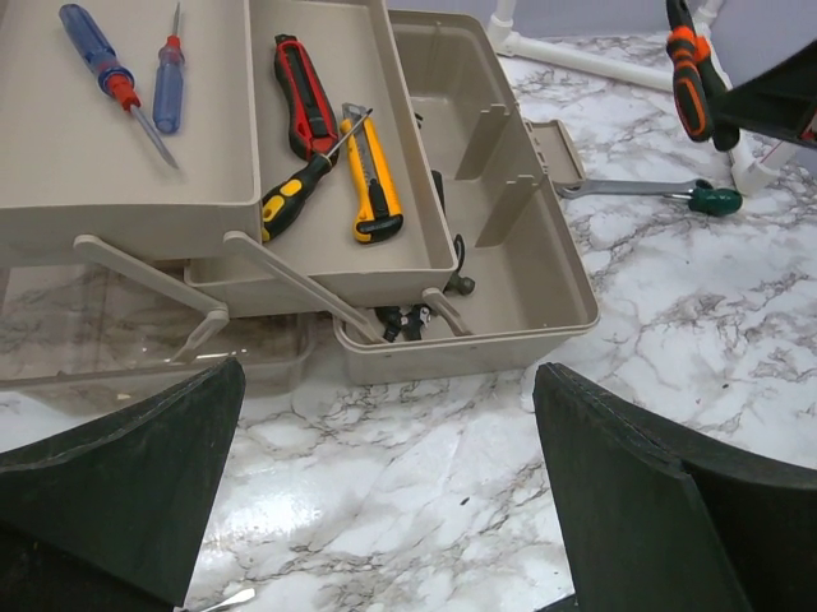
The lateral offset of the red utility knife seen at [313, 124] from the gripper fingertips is 7.3 centimeters to the left.
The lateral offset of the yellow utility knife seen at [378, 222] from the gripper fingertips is 1.8 centimeters to the left.
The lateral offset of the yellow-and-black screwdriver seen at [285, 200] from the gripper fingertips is 8.3 centimeters to the left.
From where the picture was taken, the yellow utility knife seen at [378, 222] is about 36.9 centimeters away.
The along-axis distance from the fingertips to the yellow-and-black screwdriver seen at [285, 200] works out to 20.6 centimeters.
